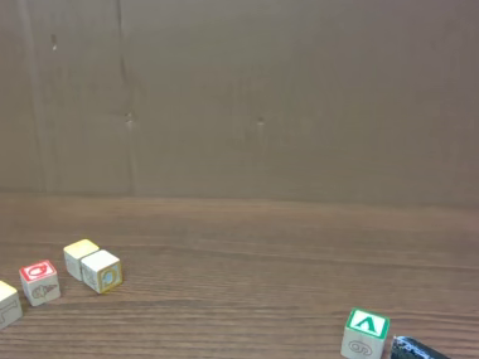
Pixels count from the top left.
The span of the picture cube at pixel <102, 271> from edge to edge is 3.9 cm.
The distance between the lens and the red-faced cube at pixel <37, 275> is 40.6 cm.
The red-faced cube at pixel <37, 275> is roughly 3.4 cm across.
Out of the picture cube at pixel <102, 271> and the block at pixel <362, 341>, closest to the camera is the block.
